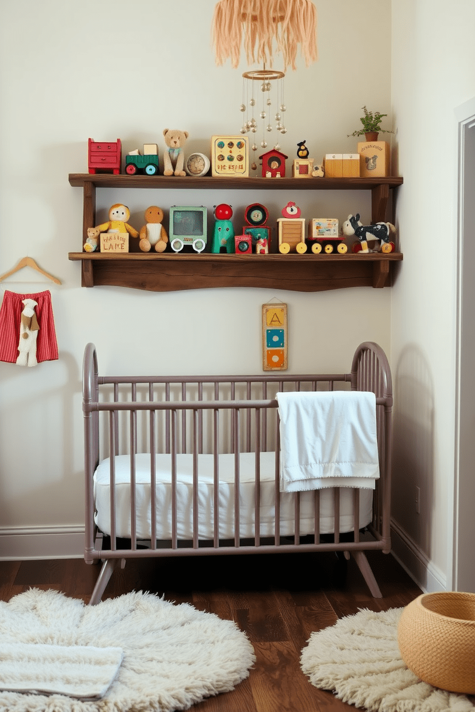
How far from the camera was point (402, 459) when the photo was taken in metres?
3.03

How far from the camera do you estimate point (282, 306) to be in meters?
3.13

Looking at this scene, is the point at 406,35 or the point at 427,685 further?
the point at 406,35

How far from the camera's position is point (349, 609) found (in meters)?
2.55

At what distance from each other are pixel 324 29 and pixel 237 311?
1.27 m

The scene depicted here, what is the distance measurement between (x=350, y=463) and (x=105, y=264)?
1337mm

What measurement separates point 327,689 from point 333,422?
0.87 meters

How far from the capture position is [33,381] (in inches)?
121

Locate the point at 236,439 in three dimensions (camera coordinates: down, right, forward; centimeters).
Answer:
(29, 0, 254)

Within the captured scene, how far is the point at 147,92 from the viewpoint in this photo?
303cm

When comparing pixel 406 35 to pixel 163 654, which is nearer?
pixel 163 654

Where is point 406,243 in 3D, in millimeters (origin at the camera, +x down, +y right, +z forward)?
(-469, 703, 2950)

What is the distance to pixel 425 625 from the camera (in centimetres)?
196

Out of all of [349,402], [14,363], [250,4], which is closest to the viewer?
[250,4]

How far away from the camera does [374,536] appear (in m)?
2.78

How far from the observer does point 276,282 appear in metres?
3.12

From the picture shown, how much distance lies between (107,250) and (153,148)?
46 cm

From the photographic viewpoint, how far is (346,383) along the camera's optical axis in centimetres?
317

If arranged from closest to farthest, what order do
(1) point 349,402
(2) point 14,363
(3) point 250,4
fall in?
(3) point 250,4, (1) point 349,402, (2) point 14,363

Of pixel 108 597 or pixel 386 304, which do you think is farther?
pixel 386 304

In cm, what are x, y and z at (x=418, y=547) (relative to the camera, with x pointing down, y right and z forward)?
(76, 72, 283)

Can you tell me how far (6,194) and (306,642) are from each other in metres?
2.11

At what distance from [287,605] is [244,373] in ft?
3.36
